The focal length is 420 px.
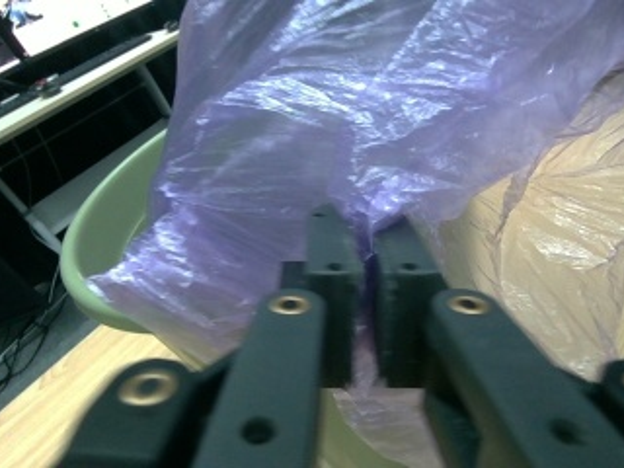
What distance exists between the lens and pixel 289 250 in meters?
0.118

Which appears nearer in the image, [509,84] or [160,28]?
[509,84]

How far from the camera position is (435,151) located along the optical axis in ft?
0.341

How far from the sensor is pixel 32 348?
164.4 cm

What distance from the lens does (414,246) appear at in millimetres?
88

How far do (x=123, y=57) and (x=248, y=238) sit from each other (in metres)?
1.746

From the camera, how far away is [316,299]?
7.3cm

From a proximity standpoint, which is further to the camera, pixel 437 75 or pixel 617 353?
pixel 617 353

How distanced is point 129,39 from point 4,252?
1.008 m

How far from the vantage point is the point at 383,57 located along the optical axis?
118mm

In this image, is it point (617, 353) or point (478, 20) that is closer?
point (478, 20)

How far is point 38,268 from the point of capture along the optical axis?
1.833m

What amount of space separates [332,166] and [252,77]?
4.2cm

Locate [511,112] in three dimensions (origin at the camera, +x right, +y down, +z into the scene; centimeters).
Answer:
(5.2, -3.1, 10.8)

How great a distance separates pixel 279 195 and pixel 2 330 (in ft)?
7.050

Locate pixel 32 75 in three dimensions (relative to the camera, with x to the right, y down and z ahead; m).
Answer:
(-1.066, -0.606, 1.621)

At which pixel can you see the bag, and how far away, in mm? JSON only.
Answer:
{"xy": [344, 117], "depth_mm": 113}

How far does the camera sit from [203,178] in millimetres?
125
